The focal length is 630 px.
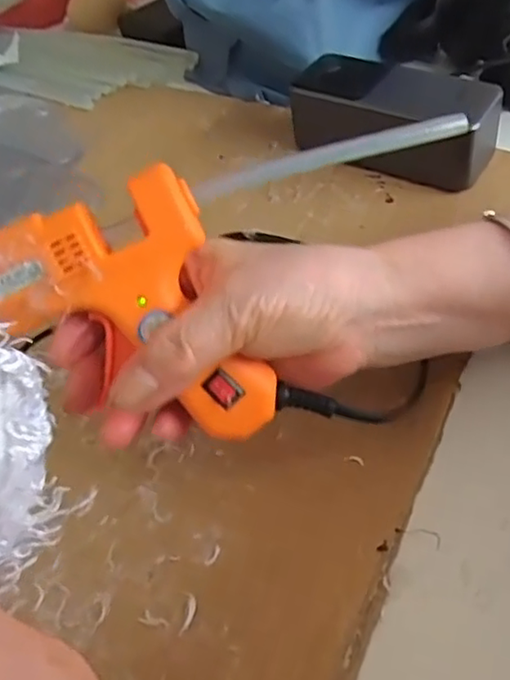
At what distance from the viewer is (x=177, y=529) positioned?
0.906ft

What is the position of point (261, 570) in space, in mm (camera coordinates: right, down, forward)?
(4, 91, 260)

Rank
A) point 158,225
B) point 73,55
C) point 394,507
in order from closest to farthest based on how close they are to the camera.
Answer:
point 158,225
point 394,507
point 73,55

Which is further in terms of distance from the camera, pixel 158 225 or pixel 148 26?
pixel 148 26

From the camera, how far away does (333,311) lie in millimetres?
245

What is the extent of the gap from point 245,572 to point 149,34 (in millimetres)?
515

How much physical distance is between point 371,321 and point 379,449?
0.064 metres

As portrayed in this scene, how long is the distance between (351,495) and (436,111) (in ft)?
0.837

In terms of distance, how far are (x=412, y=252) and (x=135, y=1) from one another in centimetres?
59.7

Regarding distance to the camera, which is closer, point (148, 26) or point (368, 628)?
point (368, 628)

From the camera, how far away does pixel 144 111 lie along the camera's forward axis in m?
0.504

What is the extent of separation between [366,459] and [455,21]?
1.205 ft

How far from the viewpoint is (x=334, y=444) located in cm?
28.7

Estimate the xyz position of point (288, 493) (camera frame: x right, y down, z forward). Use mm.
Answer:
(15, 65, 277)

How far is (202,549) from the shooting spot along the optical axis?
269mm

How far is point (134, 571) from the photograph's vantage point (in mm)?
269

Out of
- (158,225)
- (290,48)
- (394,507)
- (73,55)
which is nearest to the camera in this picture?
(158,225)

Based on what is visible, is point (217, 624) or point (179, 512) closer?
point (217, 624)

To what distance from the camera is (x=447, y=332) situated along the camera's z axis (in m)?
0.270

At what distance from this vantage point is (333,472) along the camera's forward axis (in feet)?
0.916

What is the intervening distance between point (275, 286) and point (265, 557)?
0.361ft

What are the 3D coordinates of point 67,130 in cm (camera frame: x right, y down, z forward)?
(-15.0, -16.9, 50.8)

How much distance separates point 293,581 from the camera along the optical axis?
255 mm
